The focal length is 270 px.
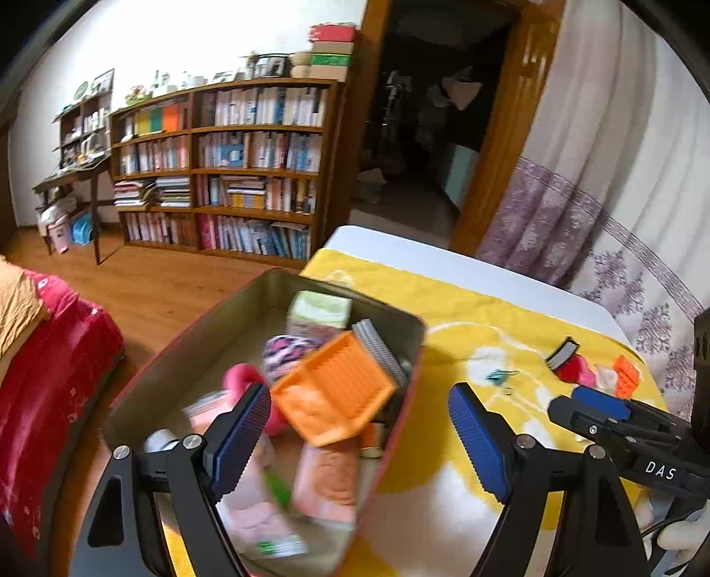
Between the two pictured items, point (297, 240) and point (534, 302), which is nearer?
point (534, 302)

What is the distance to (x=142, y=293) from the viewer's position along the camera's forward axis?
3.955ft

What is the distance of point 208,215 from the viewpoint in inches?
56.79

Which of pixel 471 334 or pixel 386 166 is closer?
pixel 471 334

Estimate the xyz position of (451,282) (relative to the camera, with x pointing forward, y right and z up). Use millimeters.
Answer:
(455, 160, 52)

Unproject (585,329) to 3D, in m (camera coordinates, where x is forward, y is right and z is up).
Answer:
(0.418, 0.466, -0.036)

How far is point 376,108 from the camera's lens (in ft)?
9.749

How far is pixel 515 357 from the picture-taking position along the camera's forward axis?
0.318 metres

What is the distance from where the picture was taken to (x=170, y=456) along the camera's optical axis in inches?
2.37

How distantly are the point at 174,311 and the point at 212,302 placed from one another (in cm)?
21.9

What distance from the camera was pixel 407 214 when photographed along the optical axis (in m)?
2.738

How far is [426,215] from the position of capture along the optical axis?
2857 mm

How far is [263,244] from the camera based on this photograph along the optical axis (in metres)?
1.576

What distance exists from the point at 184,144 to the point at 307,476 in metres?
1.776

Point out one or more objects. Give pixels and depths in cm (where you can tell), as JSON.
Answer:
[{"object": "orange duck block", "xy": [333, 395], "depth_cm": 15.7}, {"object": "snack packets", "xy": [329, 482], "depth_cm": 15.7}, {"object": "container", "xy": [415, 342]}]

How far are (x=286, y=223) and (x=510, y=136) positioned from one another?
4.375 ft

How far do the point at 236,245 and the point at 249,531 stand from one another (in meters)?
1.726

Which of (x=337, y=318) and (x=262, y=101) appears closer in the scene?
(x=337, y=318)
